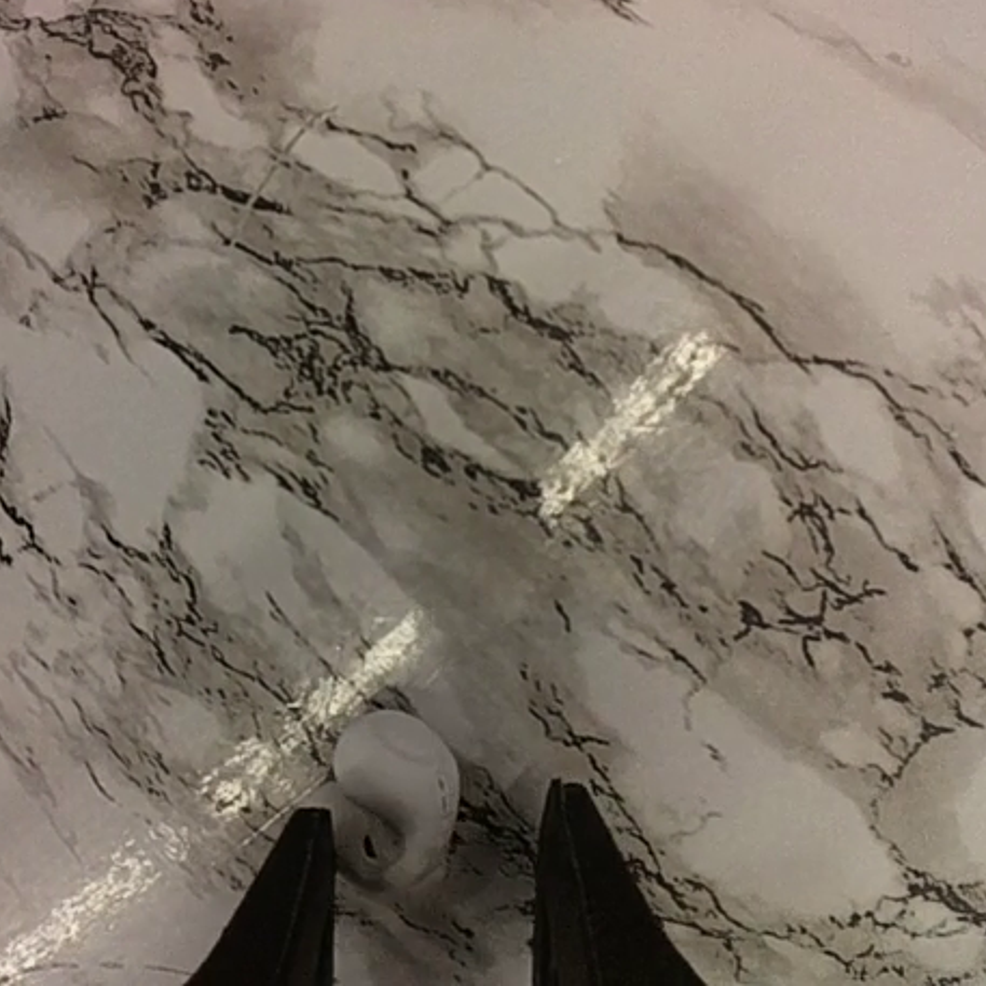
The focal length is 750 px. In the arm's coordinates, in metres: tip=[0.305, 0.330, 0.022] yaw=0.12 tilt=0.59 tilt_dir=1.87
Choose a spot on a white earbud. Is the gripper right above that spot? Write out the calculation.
White earbud: pixel (393, 797)
Where the gripper would land: (413, 811)
Error right in the image ≈ -0.003 m
Error up in the image ≈ 0.002 m
Image right, in the arm's axes = (cos(yaw), sin(yaw)) = (cos(0.12), sin(0.12)) = (0.993, 0.120)
Image up, in the arm's axes = (-sin(yaw), cos(yaw)) = (-0.120, 0.993)
Move = error right * image right + error up * image up = -0.003 * (0.993, 0.120) + 0.002 * (-0.120, 0.993) = (-0.003, 0.002) m
New position = tip + move = (0.305, 0.330) + (-0.003, 0.002) = (0.302, 0.332) m
Distance to move = sqrt((-0.003)^2 + 0.002^2) = 0.004 m
Lined up (within 0.02 m)? 0.004 < 0.02, so yes
